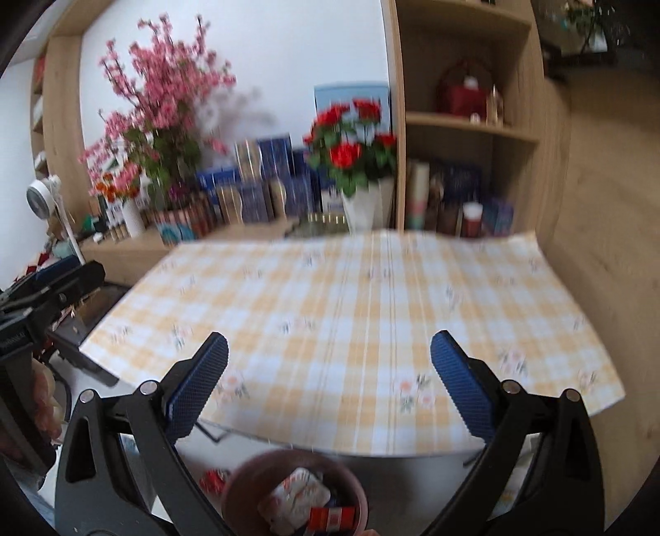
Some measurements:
In camera coordinates, pixel (237, 289) has a depth of 56.5 cm.
The camera is separated from pixel (373, 290) by 52.9 cm.
Measured from the camera, the closer of pixel (154, 276) and pixel (478, 165) is pixel (154, 276).
Pixel (382, 163) lies at a distance from pixel (144, 209) of about 132.2 cm.
Judging by eye, pixel (144, 209) is 115.7 cm from the camera.
The estimated depth of pixel (385, 100) from the camera is 75.0 cm.
Pixel (382, 163) has a depth from the camera of 61.7 cm.
